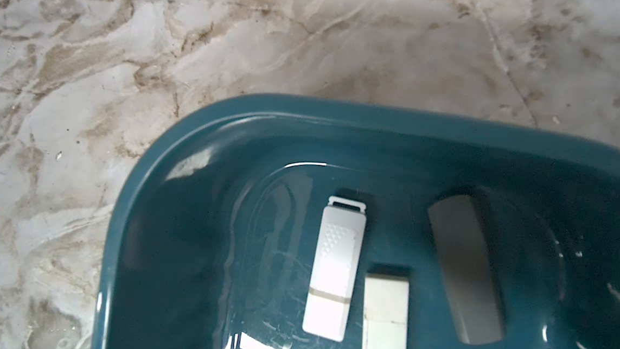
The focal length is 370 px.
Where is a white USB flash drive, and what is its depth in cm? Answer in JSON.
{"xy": [343, 222], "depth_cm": 15.0}
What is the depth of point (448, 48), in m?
0.149
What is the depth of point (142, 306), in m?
0.120
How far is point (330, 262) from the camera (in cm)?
15.1
